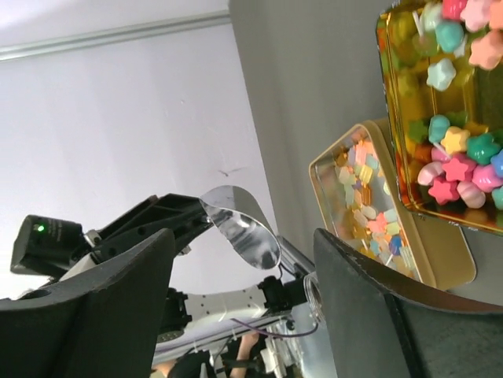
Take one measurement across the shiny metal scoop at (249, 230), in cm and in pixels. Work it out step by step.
Real size ~ 9.3 cm
Opposite edges: (215, 188), (277, 265)
Size in the image = sqrt((277 - 215)**2 + (265 - 188)**2) = 99 px
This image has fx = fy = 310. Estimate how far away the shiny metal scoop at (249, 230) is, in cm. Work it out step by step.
Distance from the camera = focal length * real size / size in the image = 310 * 9.3 / 99 = 29.1 cm
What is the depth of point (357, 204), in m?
0.453
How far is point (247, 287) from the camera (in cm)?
110.5
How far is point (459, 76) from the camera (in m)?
0.246
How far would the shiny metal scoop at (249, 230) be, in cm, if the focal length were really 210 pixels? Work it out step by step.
Distance from the camera = focal length * real size / size in the image = 210 * 9.3 / 99 = 19.7 cm
